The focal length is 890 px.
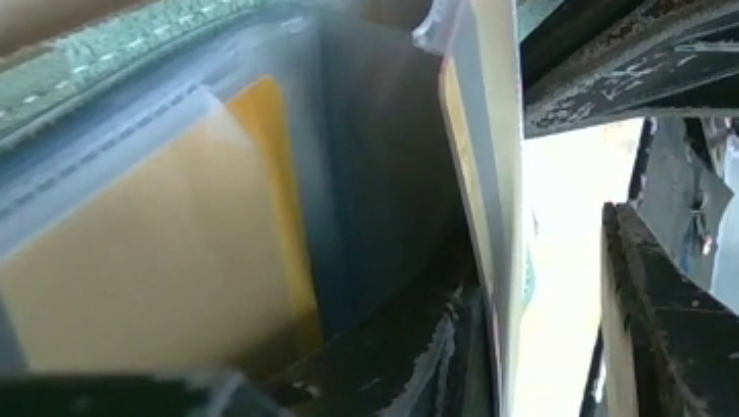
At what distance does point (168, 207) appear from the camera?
91 mm

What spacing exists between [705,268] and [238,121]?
308 mm

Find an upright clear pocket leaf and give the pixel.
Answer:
(488, 107)

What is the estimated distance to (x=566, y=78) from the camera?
0.505 ft

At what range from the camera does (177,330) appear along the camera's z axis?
0.091 meters

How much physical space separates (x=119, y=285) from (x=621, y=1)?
0.097m

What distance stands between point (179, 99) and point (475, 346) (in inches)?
1.92

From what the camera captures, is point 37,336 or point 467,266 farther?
point 467,266

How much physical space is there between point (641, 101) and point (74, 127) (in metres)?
0.114

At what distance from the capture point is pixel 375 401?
74mm

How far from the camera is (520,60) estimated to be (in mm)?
159

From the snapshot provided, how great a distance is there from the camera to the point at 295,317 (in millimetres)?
104

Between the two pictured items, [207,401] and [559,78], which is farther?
[559,78]

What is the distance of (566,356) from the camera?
0.769ft

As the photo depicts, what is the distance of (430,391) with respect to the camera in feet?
0.285

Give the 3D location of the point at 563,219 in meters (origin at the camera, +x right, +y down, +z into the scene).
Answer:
(0.051, 0.003, 0.230)

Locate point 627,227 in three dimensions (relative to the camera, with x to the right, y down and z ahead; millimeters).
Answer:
(37, 3, 126)
